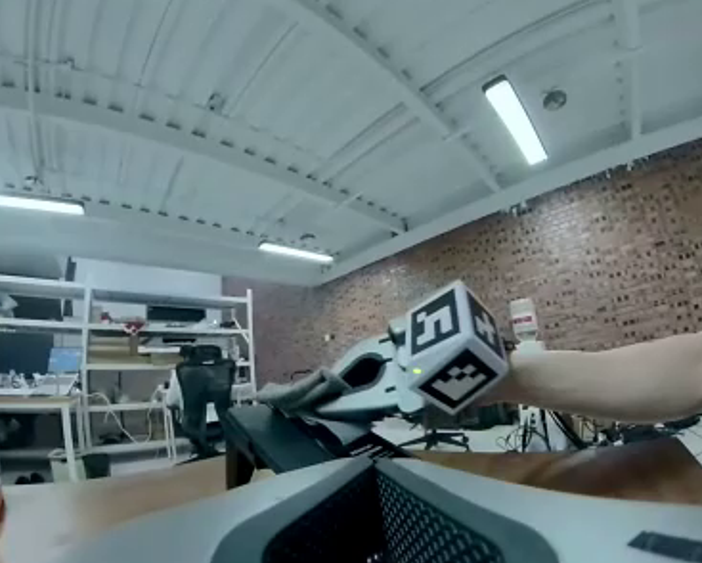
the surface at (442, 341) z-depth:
20 centimeters
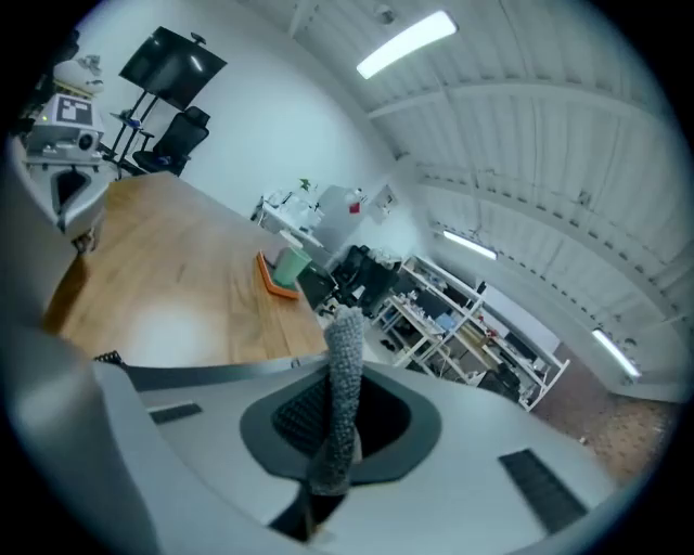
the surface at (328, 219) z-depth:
221 centimeters
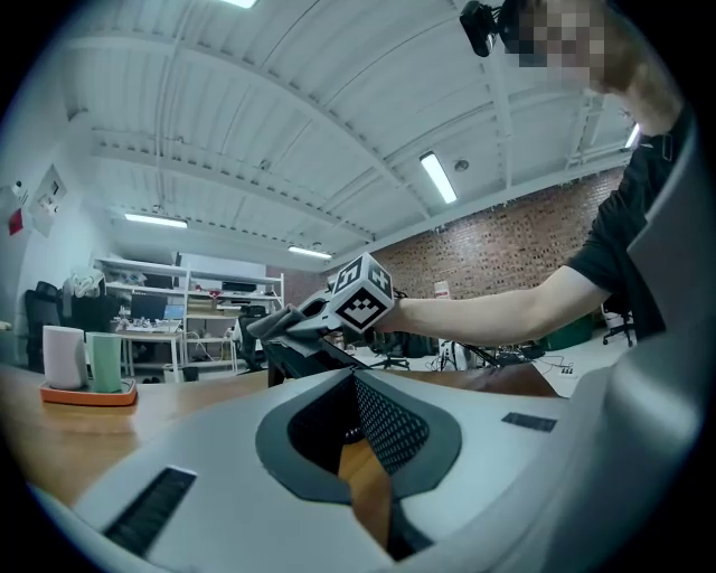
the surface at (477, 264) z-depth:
281 centimeters
